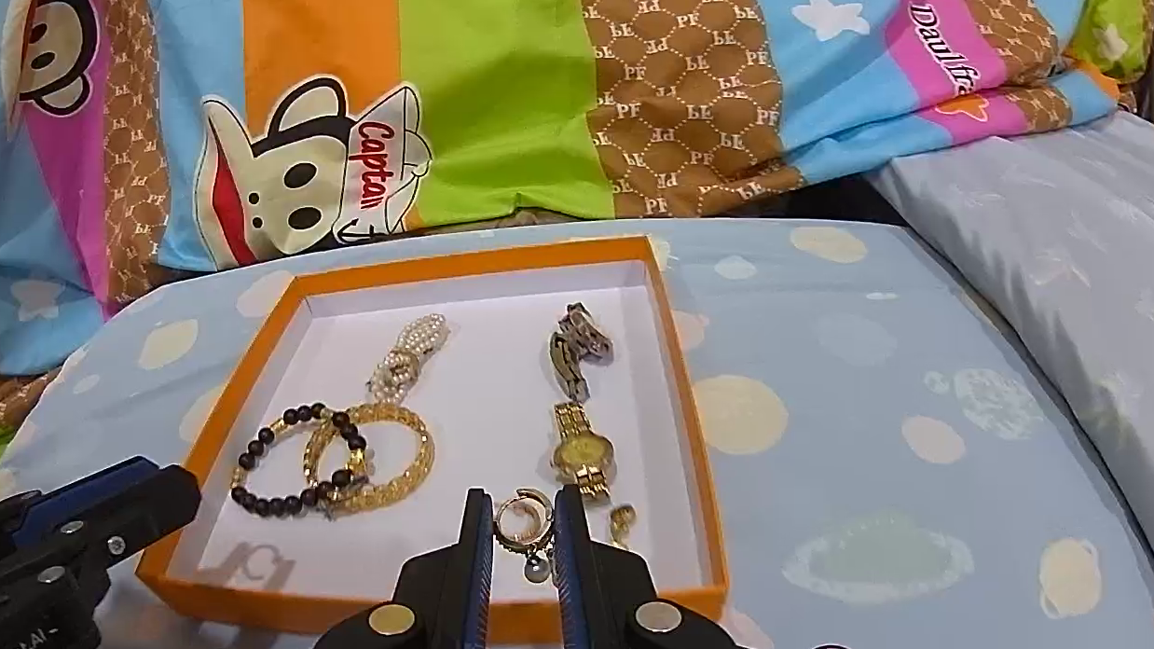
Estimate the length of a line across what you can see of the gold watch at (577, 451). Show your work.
Real size ≈ 2.3 cm
Opposite edges: (554, 451), (613, 452)
Apparent size = √((613 − 554)² + (452 − 451)²) = 59 px
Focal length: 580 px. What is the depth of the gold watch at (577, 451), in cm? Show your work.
Depth = focal length × real size / apparent size = 580 × 2.3 / 59 = 22.6 cm
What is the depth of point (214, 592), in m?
0.17
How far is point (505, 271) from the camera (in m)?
0.32
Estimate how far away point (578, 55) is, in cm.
38.7
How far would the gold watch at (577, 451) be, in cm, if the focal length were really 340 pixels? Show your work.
Depth = focal length × real size / apparent size = 340 × 2.3 / 59 = 13.3 cm
